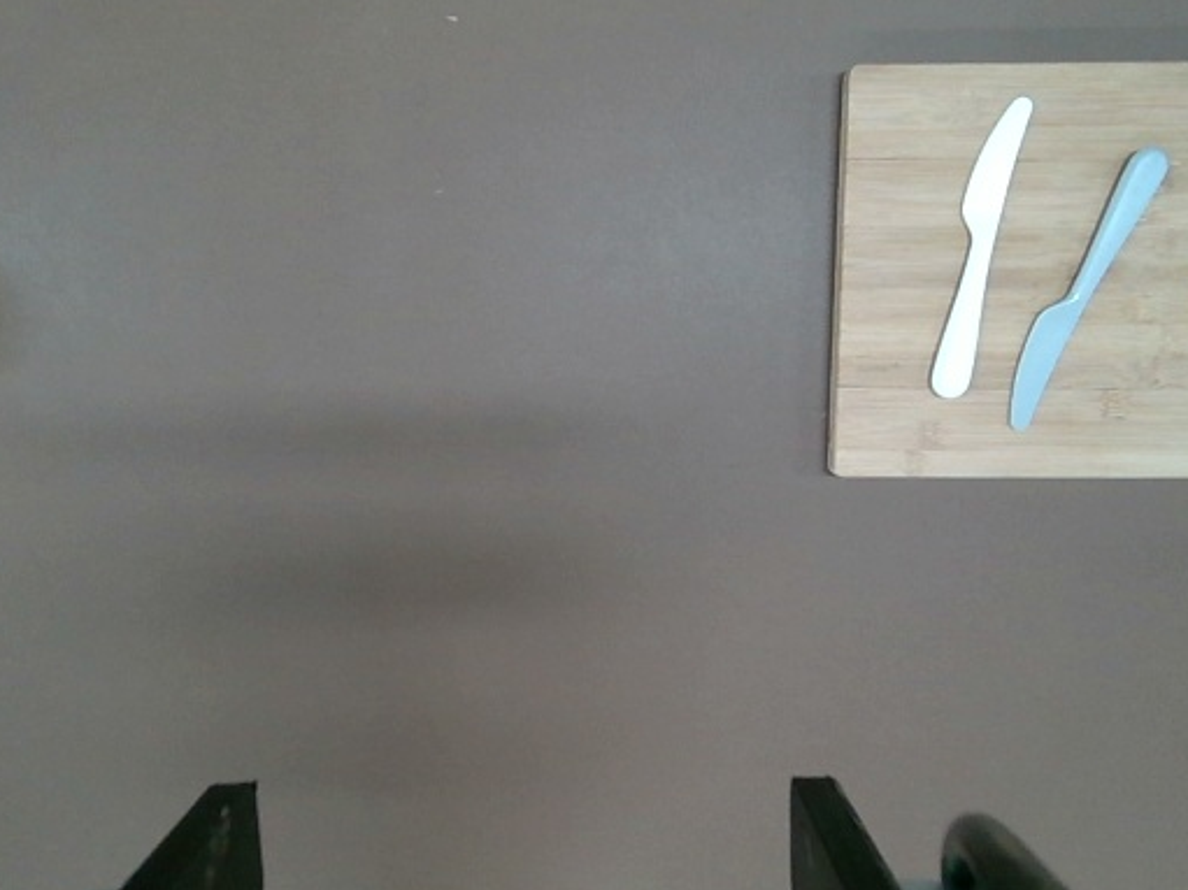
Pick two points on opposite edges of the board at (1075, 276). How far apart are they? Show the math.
True size ≈ 23.9 cm
Edges: (1075, 63), (1075, 475)
Size in pixels = 475 - 63 = 412 px
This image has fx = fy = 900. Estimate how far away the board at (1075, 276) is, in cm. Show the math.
Depth = focal length × true size / size in pixels = 900 × 23.9 / 412 = 52.2 cm
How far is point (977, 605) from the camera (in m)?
0.57
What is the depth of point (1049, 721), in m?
0.58
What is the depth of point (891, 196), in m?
0.52
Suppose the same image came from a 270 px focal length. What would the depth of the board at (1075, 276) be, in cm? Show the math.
Depth = focal length × true size / size in pixels = 270 × 23.9 / 412 = 15.7 cm
